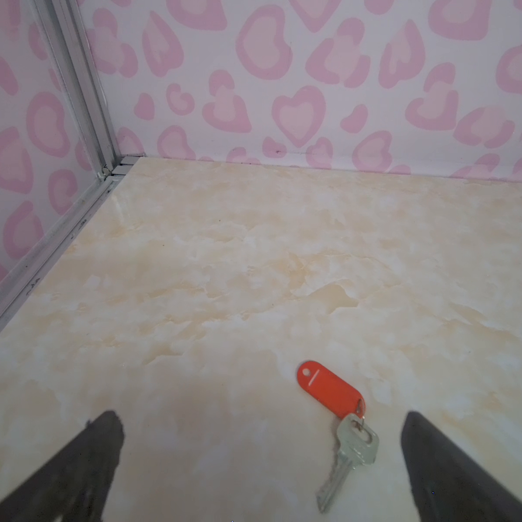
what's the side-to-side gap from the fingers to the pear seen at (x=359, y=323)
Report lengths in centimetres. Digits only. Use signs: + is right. no pear in this image
Point to the red-tag key. (x=330, y=394)
